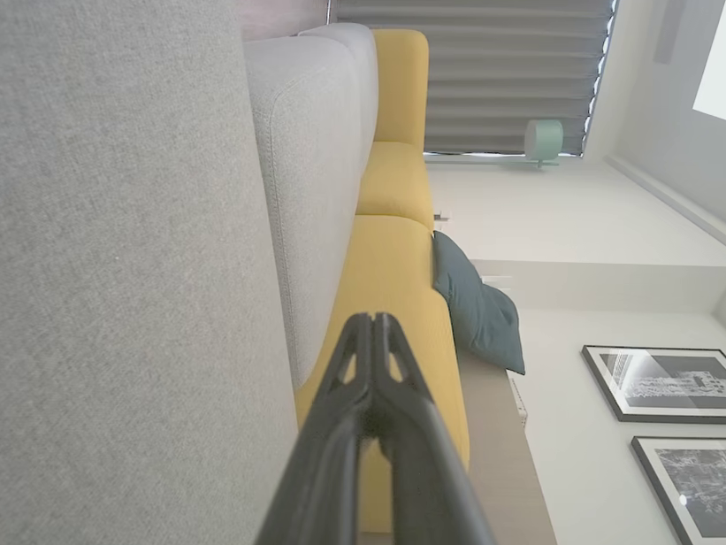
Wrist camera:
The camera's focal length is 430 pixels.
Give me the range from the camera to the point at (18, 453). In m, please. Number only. 0.143
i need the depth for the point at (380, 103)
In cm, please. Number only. 272.0
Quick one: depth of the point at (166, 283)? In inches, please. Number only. 9.0
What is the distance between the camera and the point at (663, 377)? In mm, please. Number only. 1700
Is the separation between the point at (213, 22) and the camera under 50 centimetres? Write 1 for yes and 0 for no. 1
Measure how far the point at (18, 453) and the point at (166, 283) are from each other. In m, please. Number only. 0.103
